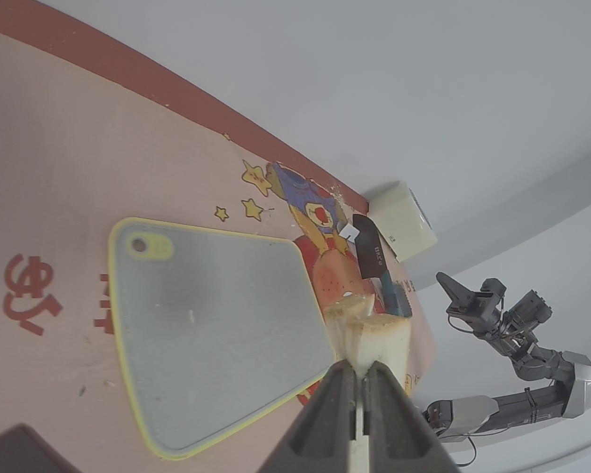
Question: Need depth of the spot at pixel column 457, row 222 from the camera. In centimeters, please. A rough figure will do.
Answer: 129 cm.

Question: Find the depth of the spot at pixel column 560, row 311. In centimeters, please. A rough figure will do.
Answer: 81 cm.

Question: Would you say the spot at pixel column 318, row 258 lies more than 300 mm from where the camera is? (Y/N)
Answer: Y.

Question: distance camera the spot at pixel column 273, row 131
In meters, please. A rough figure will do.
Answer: 0.51 m.

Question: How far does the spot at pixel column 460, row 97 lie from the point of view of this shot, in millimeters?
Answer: 483 mm.

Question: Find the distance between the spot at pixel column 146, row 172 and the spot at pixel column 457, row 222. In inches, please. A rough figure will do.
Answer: 61 in.

